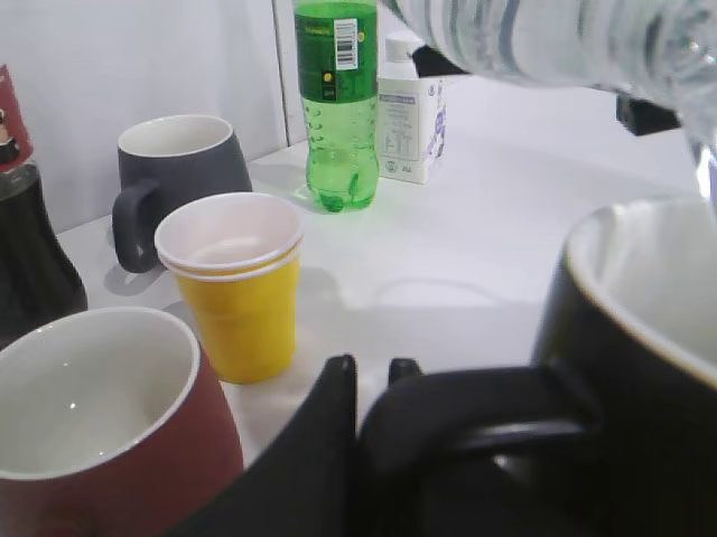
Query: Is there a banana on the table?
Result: No, there isn't one.
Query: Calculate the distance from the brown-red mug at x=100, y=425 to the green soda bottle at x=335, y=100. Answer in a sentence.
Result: The brown-red mug at x=100, y=425 and the green soda bottle at x=335, y=100 are 26.8 cm apart.
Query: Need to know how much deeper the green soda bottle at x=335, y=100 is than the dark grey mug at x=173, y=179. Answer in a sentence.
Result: The difference in camera distance, the green soda bottle at x=335, y=100 minus the dark grey mug at x=173, y=179, is 5.4 cm.
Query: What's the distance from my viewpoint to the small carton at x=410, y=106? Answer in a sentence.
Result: The camera is separated from the small carton at x=410, y=106 by 46.4 cm.
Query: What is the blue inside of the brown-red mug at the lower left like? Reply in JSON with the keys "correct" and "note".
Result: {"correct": false, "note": "The inside of the brown-red mug is white, not blue."}
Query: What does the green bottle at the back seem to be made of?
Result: It seems to be made of clear green plastic.
